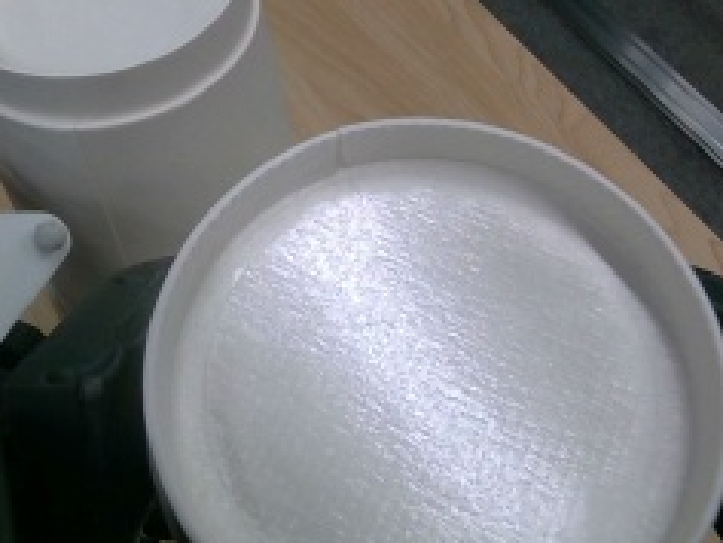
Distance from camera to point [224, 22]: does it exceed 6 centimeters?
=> Yes
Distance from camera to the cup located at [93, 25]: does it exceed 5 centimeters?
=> Yes
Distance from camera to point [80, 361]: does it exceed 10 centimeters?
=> No
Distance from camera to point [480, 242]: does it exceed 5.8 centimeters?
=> Yes
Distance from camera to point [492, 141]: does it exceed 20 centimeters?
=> No
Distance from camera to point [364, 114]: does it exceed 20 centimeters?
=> Yes
